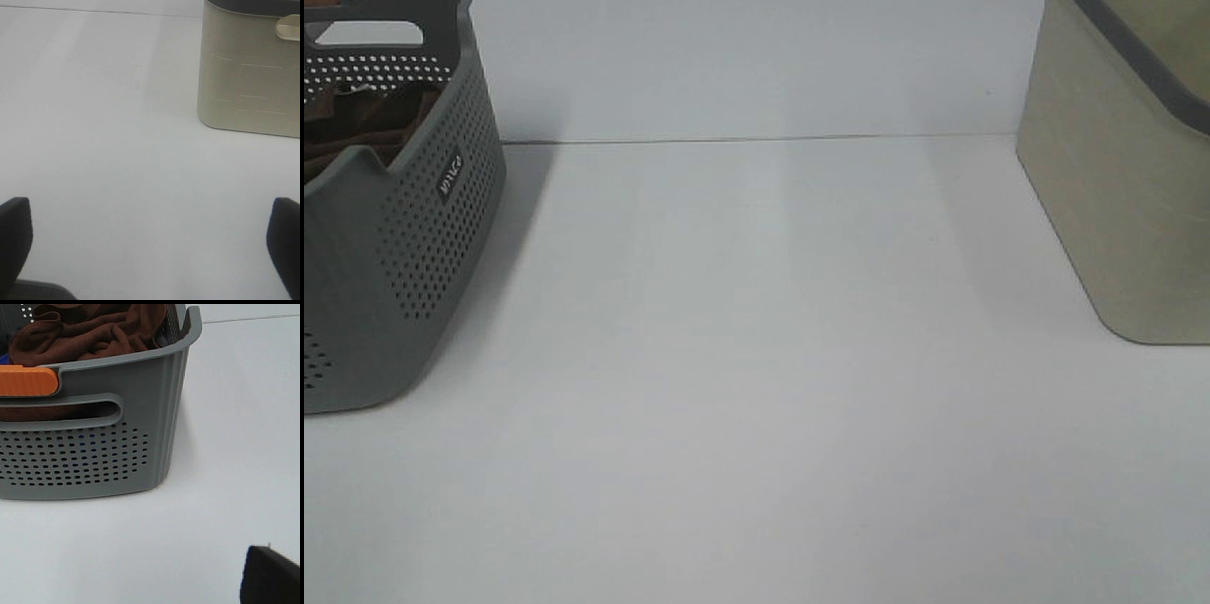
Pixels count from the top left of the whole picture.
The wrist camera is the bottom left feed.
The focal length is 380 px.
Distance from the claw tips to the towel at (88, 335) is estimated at 15.1 inches.
